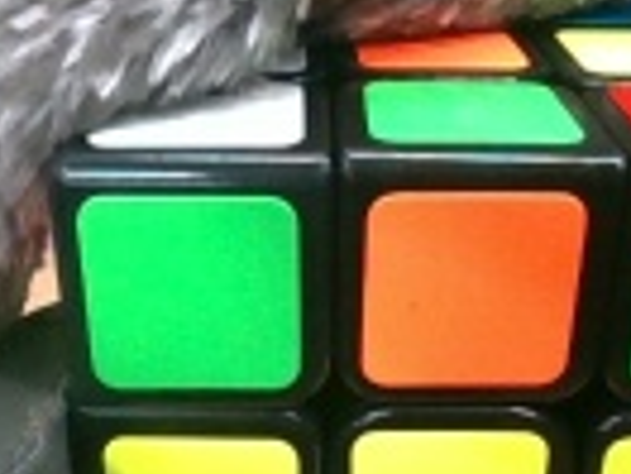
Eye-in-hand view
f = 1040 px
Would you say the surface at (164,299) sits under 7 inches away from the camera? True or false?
true

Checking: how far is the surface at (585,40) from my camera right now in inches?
~3.7 inches

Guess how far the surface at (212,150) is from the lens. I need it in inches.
~2.8 inches

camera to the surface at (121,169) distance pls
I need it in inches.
~2.8 inches

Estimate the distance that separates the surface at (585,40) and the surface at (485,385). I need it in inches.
~1.4 inches

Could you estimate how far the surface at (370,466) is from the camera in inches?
~3.1 inches

